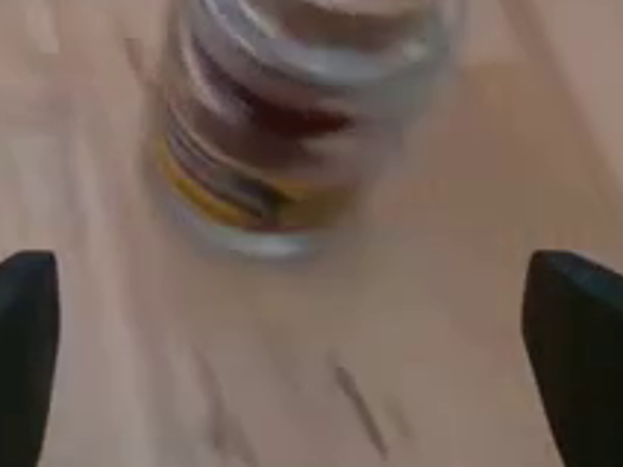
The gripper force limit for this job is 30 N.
Question: In terms of distance from the camera, does the jar at (301, 57) exceed the spot at (506, 318)? Return a boolean.
Answer: False

Question: Can you tell how far the spot at (19, 301) is from the camera?
Answer: ~3.5 inches.

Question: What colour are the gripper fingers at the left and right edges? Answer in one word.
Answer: Black

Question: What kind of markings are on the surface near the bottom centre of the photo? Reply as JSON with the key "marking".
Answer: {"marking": "dark streaks"}

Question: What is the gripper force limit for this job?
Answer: 30 N

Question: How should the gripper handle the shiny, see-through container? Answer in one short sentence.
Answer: Grip it gently but firmly around its sides and keep it upright.

